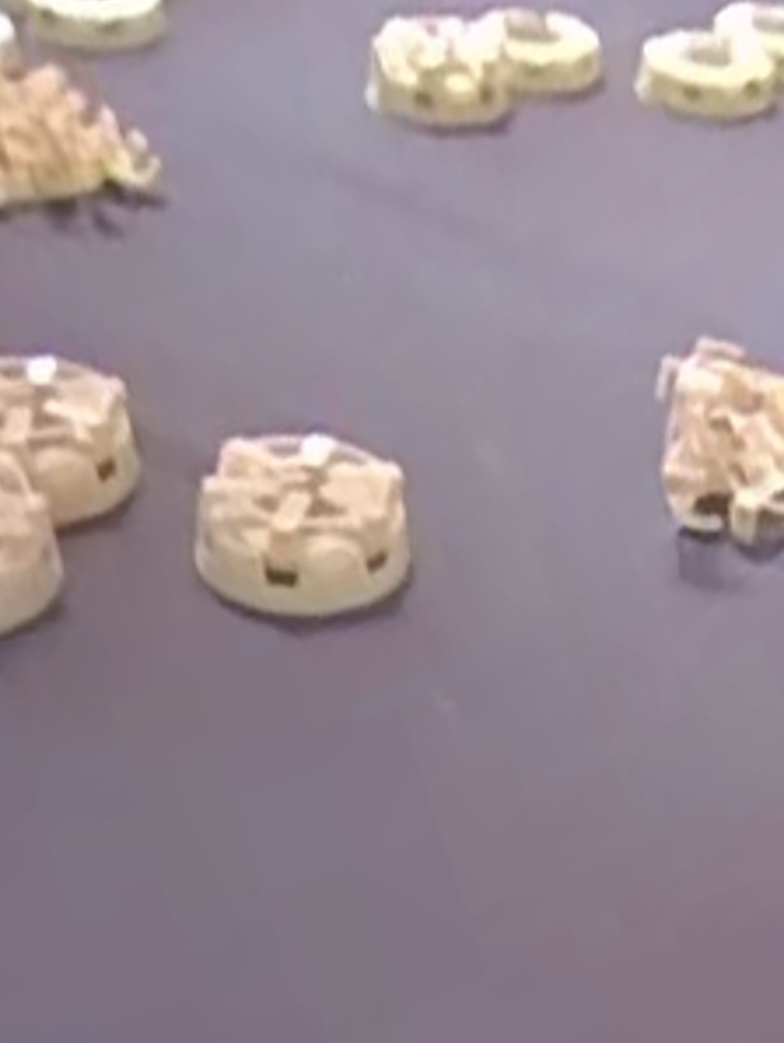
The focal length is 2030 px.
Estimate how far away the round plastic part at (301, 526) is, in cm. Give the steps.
Endpoints: (193, 531), (409, 533)
Real span ≈ 7.0 cm
Span in the image = √((409 - 193)² + (533 - 531)²) = 216 px
Distance = focal length × real span / span in the image = 2030 × 7.0 / 216 = 65.8 cm
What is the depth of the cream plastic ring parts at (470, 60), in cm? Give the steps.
Endpoints: (368, 77), (603, 59)
Real span ≈ 11.3 cm
Span in the image = √((603 - 368)² + (77 - 59)²) = 236 px
Distance = focal length × real span / span in the image = 2030 × 11.3 / 236 = 97.2 cm
